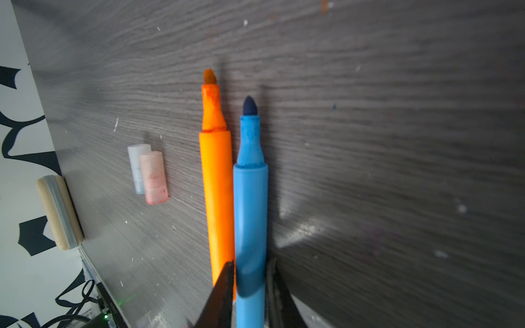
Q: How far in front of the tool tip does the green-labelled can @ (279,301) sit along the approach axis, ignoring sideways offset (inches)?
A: The camera can't see the green-labelled can from here.
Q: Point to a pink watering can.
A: The camera can't see the pink watering can from here.
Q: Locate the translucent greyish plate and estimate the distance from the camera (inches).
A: I don't see the translucent greyish plate anywhere in the frame.
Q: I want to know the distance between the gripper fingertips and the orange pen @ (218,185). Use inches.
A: 1.8 inches
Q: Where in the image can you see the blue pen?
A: (249,198)
